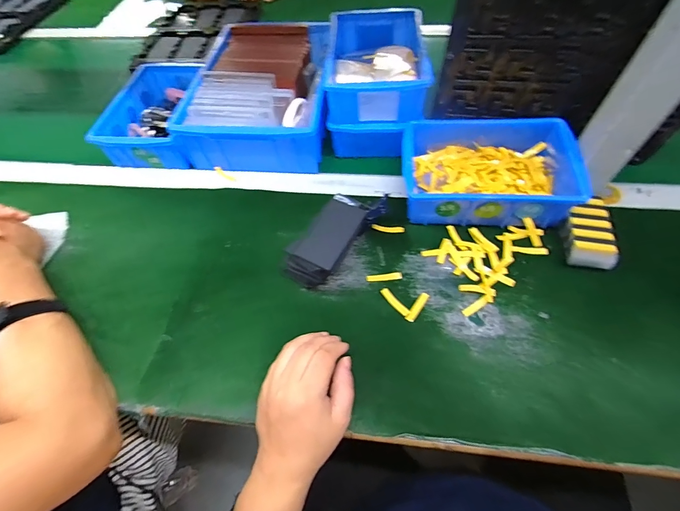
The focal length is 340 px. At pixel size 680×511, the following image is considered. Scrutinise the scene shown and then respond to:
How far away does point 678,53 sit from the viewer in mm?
274

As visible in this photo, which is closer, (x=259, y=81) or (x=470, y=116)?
(x=470, y=116)

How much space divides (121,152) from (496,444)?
1.934 feet

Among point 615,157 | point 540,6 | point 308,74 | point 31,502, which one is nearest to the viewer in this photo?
point 31,502

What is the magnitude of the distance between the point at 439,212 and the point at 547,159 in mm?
173

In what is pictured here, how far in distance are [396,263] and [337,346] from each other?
0.141 meters

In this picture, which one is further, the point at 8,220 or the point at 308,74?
the point at 308,74

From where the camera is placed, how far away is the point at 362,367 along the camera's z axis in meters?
0.341

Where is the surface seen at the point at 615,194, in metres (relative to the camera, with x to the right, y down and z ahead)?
(0.354, -0.078, 0.433)

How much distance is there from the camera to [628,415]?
1.035 ft

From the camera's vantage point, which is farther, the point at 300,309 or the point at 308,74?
the point at 308,74

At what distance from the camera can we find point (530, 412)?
31.2 cm

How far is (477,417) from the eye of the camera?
0.310 metres

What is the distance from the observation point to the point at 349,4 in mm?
810

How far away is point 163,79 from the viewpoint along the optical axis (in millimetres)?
595

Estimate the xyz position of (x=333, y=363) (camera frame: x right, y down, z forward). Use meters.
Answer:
(-0.006, 0.093, 0.291)

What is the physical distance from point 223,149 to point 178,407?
0.335m

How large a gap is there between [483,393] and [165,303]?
14.02 inches

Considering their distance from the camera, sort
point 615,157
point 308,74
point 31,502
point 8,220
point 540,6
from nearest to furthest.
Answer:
point 31,502, point 540,6, point 615,157, point 8,220, point 308,74

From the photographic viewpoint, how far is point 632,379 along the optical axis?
32.5 centimetres

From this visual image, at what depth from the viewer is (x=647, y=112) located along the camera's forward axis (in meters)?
0.318

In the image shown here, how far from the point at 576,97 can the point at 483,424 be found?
0.375 m

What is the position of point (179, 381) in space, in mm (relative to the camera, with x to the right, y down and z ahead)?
(-164, 129, 345)
